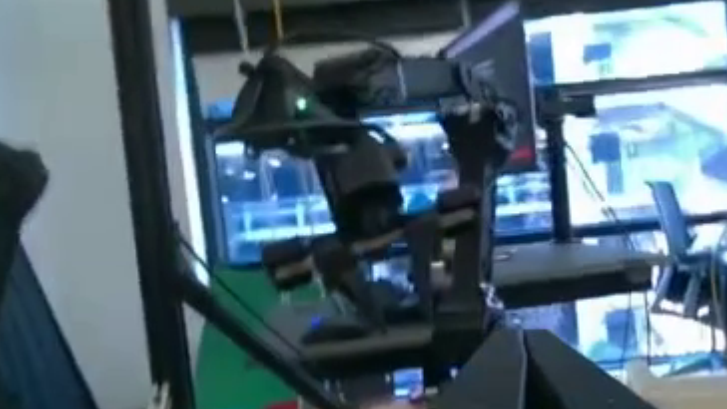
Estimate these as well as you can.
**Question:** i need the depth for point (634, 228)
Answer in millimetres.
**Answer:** 3459

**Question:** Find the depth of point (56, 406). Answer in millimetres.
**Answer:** 3076

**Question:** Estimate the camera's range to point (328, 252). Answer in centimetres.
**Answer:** 52.7

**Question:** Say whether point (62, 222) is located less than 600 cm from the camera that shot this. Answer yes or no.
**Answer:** Yes.

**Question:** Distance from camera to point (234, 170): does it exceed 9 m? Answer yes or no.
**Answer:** No.

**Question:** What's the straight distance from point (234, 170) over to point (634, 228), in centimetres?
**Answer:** 221.9

